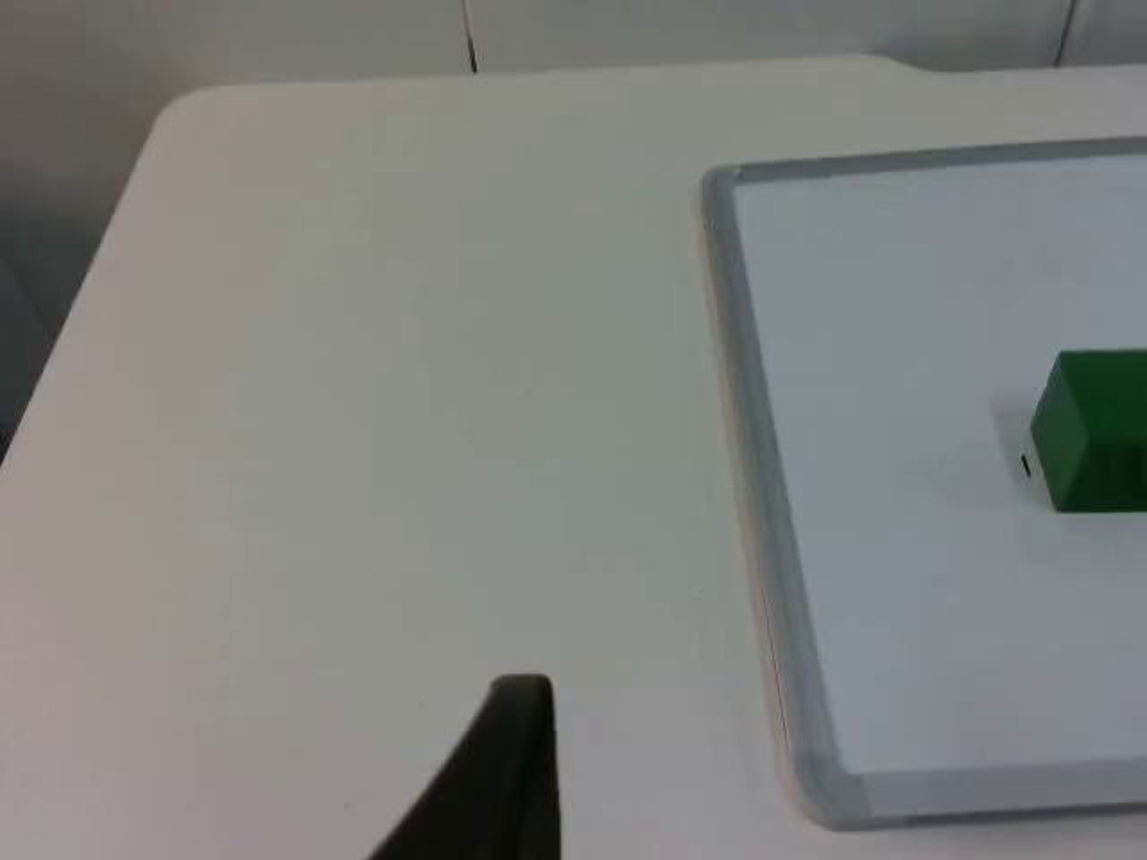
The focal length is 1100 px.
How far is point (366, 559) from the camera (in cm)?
47.8
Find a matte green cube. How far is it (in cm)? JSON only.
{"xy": [1088, 425], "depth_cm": 43.5}
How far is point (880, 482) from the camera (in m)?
0.488
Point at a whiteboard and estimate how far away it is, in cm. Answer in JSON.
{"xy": [961, 622], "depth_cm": 43.9}
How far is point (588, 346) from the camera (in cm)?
55.9
